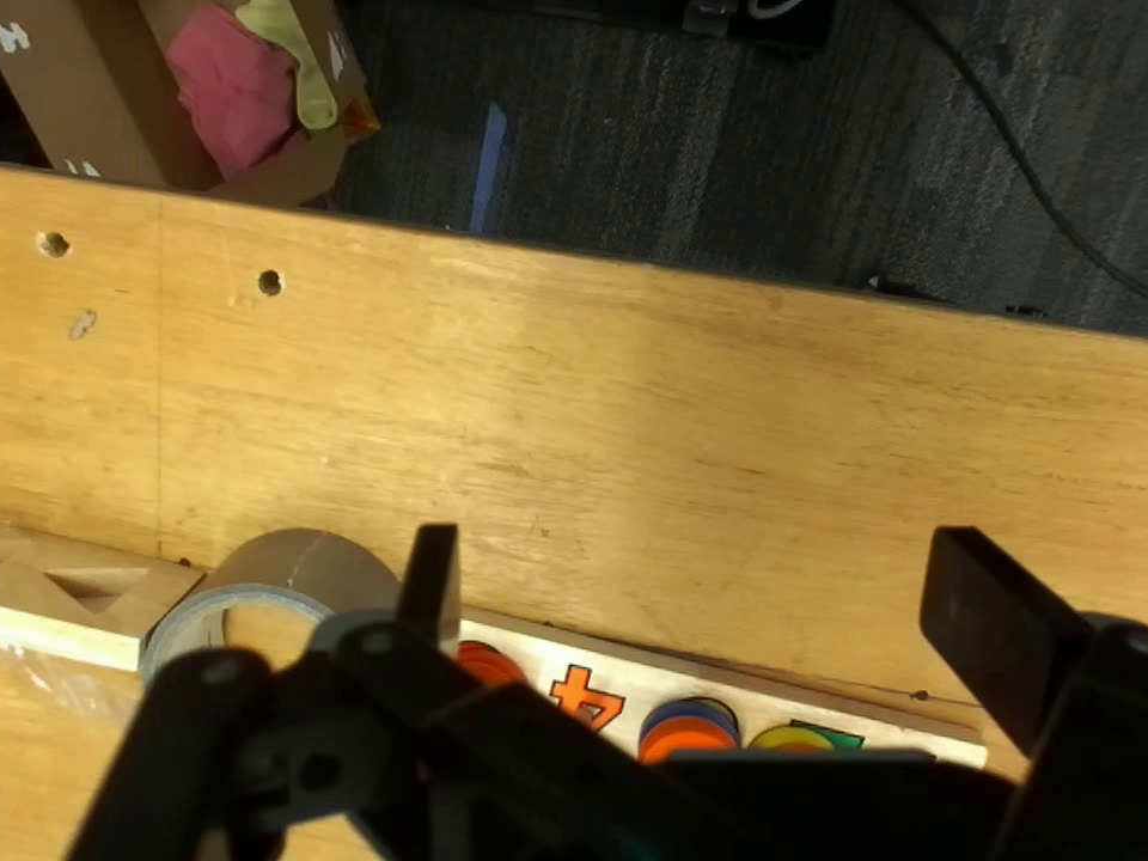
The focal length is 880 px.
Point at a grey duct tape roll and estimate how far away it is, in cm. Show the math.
Position in the image: (305, 572)
Edges: (160, 620), (376, 558)
Apparent size = sqrt((376 - 160)^2 + (620 - 558)^2) = 225 px
Actual size: about 7.8 cm
Distance from the camera = focal length * actual size / apparent size = 880 * 7.8 / 225 = 30.5 cm
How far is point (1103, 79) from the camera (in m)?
1.067
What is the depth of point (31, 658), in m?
0.371
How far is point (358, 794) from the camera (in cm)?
11.5
